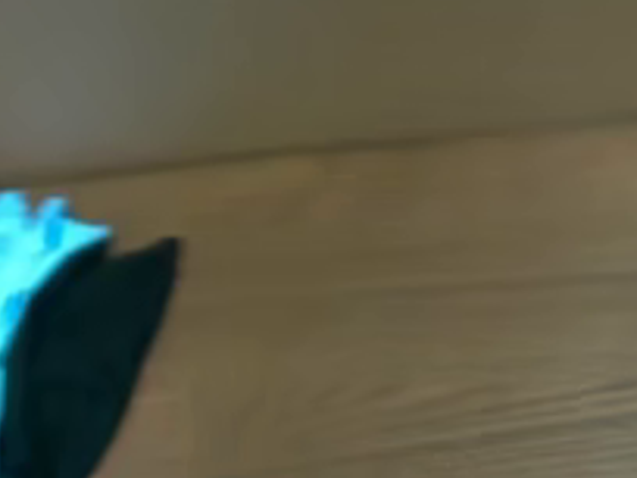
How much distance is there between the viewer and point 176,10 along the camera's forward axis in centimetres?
86.5

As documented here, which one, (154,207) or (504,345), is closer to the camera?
(504,345)

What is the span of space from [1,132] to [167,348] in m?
0.339

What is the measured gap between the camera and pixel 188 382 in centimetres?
85.7

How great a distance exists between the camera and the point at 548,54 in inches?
30.58

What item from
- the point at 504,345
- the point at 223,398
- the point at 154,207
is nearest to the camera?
the point at 504,345

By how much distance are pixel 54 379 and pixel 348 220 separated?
27.2 centimetres

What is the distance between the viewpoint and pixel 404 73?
0.845 meters

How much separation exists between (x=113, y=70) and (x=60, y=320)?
0.725 feet

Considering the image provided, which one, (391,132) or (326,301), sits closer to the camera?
(326,301)

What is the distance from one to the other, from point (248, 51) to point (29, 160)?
0.351m

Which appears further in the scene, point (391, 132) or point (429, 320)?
point (391, 132)

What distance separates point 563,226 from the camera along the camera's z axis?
2.512ft

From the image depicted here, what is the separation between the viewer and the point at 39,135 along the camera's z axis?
108.8 cm

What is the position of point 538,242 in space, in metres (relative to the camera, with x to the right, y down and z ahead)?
(0.169, 0.002, 0.769)

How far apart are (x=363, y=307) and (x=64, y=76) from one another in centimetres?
36.5

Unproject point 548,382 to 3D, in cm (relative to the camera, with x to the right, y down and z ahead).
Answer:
(15.6, 9.8, 68.0)

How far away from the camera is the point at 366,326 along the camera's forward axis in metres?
0.801

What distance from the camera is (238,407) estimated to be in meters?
0.811

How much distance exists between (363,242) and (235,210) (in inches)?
6.29

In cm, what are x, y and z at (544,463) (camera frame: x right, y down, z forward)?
(14.6, 14.6, 64.1)

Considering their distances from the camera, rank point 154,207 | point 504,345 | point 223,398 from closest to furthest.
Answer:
1. point 504,345
2. point 223,398
3. point 154,207

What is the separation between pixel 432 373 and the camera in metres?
0.738
